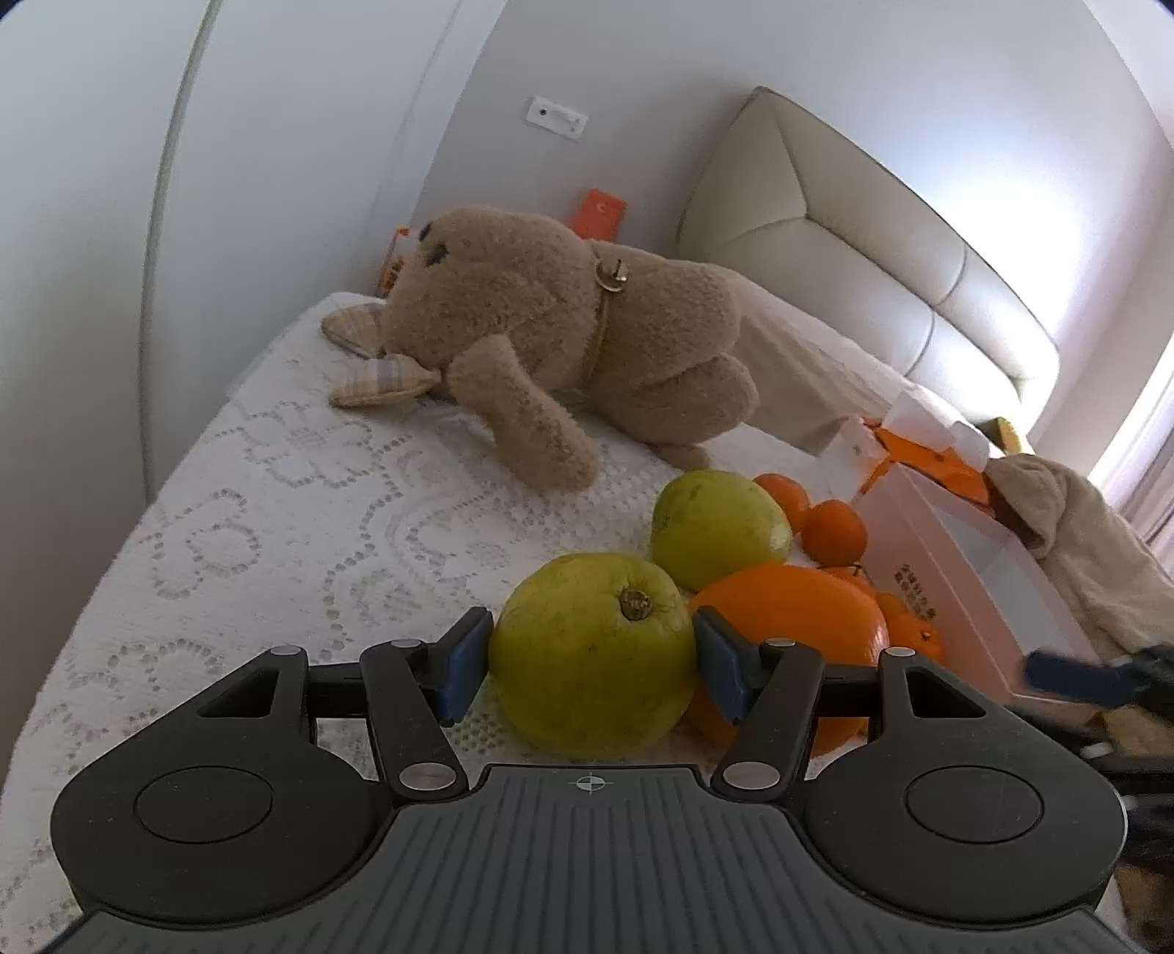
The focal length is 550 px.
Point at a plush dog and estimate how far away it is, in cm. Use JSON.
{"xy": [503, 310], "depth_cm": 24.0}
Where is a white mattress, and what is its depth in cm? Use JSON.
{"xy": [312, 525], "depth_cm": 17.7}
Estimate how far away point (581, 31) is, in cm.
112.2
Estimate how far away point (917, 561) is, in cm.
30.4
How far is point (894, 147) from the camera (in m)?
1.294
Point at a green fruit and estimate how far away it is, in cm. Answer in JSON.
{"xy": [715, 525], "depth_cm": 22.2}
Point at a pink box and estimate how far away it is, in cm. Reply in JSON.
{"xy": [947, 558], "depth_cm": 28.0}
